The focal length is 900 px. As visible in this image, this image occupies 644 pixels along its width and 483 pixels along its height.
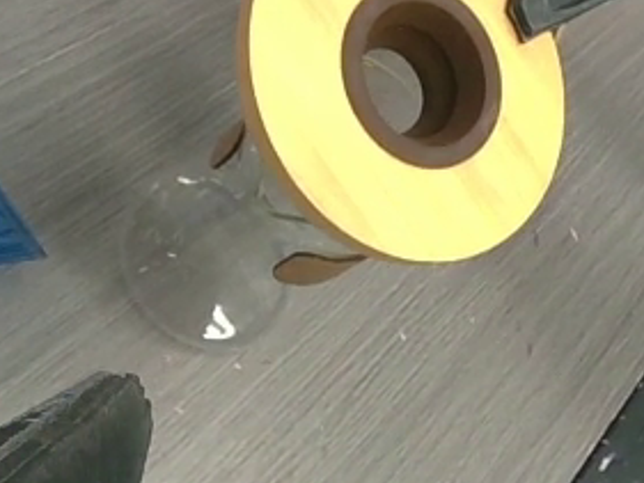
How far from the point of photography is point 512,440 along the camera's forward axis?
478 millimetres

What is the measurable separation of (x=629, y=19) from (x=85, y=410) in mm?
635

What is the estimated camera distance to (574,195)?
570mm

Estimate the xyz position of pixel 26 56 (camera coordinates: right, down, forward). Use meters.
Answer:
(-0.128, -0.081, 0.413)

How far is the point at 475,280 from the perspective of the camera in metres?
0.502

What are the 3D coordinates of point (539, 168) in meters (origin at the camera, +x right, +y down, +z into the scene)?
(0.075, -0.025, 0.307)

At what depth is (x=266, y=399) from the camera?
41.4cm

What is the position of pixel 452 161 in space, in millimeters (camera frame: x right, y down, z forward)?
(42, -26, 289)

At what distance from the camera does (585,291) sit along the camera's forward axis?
21.47 inches

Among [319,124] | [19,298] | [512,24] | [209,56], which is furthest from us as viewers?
[209,56]

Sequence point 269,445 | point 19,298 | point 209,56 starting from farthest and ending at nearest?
point 209,56 > point 269,445 > point 19,298

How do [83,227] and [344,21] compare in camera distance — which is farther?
[83,227]

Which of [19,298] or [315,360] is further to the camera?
[315,360]

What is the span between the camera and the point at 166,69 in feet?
1.467

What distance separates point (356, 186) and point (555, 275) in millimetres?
302

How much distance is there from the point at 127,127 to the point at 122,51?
3.9 cm

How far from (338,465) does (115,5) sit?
0.242 meters

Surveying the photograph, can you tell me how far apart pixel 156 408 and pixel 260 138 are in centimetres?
16.9

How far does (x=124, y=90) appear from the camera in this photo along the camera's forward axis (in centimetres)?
43.2

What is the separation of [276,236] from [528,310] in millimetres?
164

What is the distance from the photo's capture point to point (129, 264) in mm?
404

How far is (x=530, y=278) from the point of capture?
526 mm

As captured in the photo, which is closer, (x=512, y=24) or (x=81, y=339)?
(x=512, y=24)
